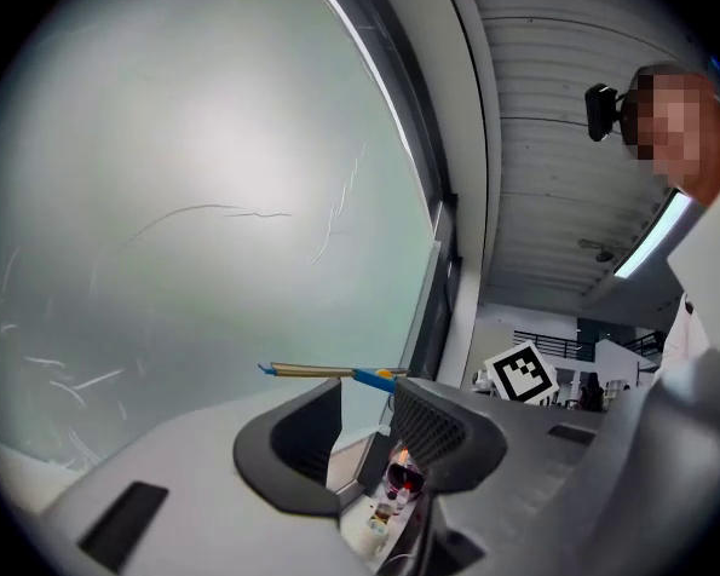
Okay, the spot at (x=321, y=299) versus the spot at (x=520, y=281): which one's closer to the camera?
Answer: spot at (x=321, y=299)
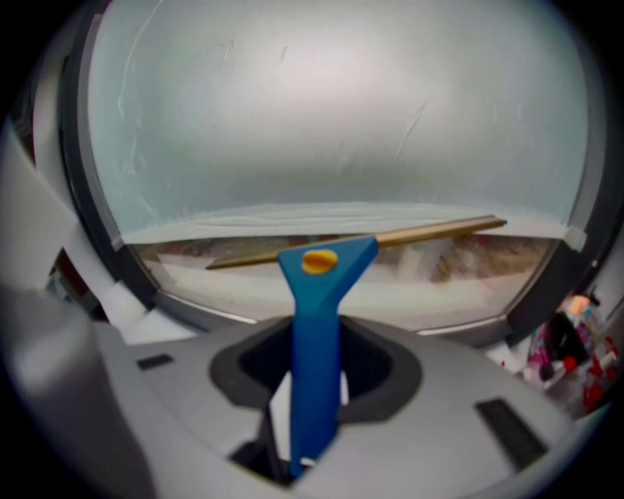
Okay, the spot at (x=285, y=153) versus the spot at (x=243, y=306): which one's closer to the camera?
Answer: spot at (x=285, y=153)
